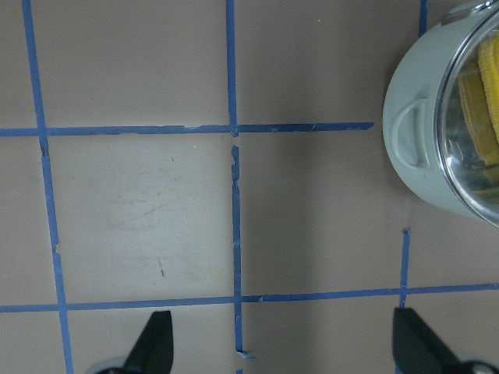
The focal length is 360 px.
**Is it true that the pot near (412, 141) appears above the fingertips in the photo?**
Yes.

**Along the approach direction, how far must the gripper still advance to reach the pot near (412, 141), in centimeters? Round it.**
23 cm.

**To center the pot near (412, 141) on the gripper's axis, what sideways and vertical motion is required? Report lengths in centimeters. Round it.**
Right 16 cm; up 8 cm.

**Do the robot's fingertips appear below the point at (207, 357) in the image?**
No.

